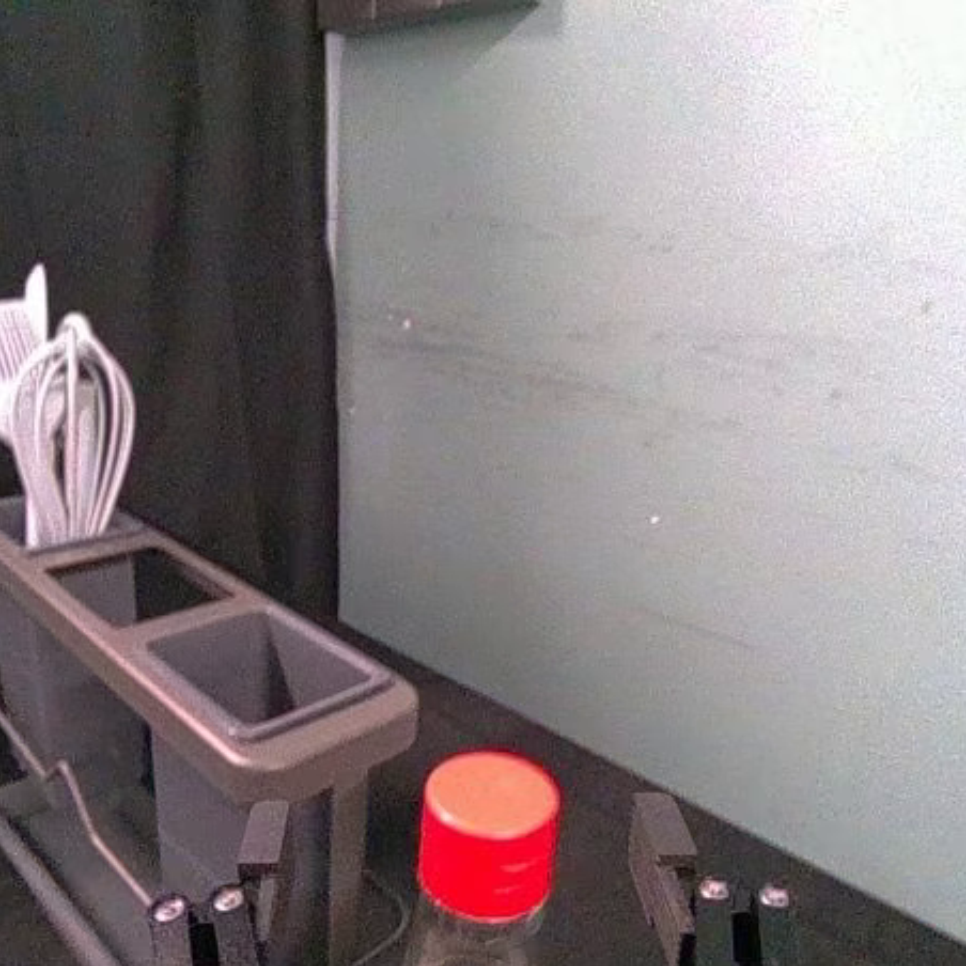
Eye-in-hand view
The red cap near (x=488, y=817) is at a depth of 17.5 cm.
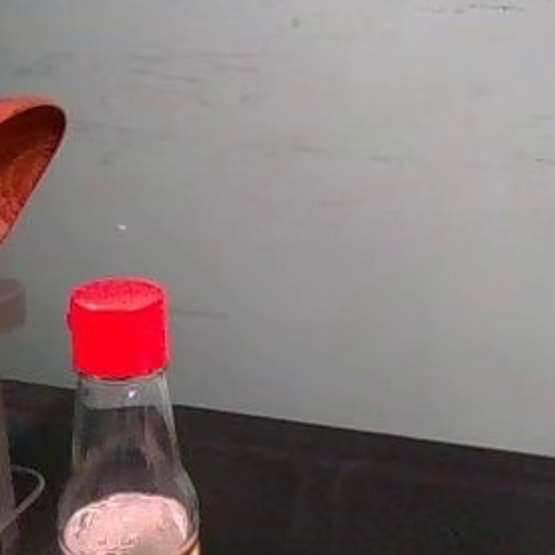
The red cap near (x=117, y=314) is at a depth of 22.2 cm.
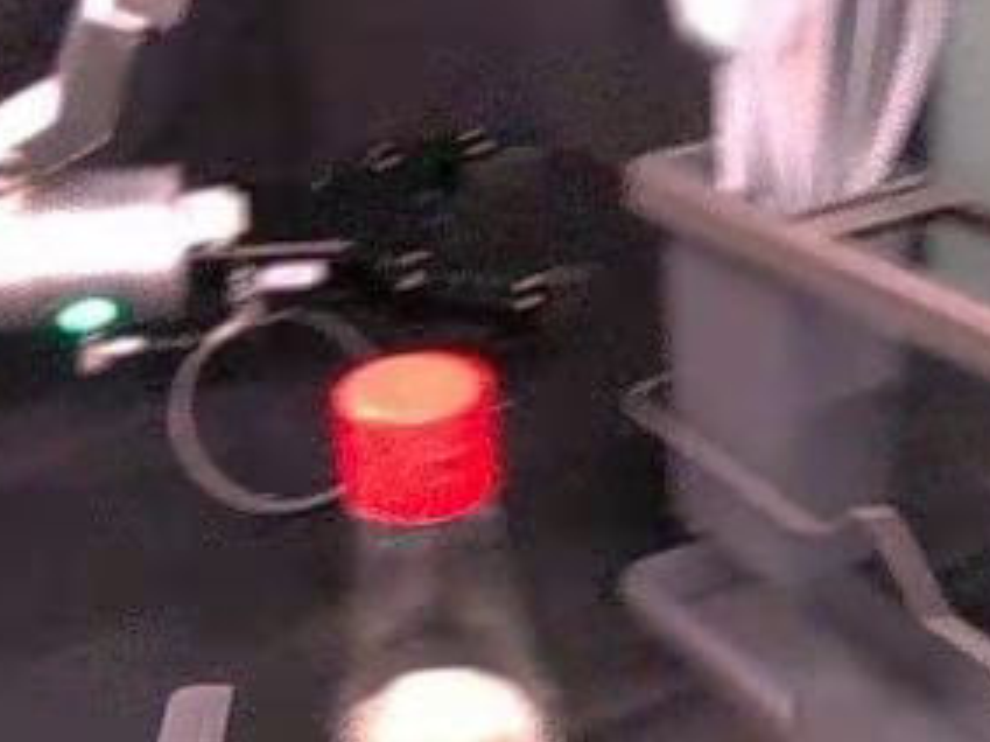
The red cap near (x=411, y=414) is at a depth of 25.6 cm.
